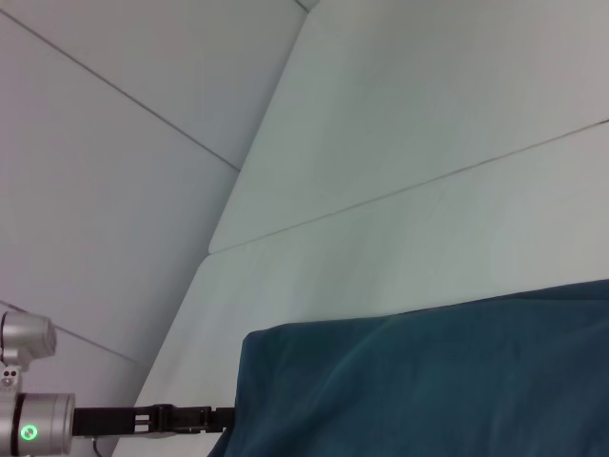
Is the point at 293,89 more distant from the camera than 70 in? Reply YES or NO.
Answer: NO.
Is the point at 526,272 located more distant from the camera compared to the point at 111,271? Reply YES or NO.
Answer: NO.
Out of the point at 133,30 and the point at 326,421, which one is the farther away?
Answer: The point at 133,30, by depth.
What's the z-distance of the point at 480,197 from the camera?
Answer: That's 19.6 in.
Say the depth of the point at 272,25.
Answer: Depth: 47.7 in.
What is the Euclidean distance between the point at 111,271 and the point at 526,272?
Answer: 29.7 in
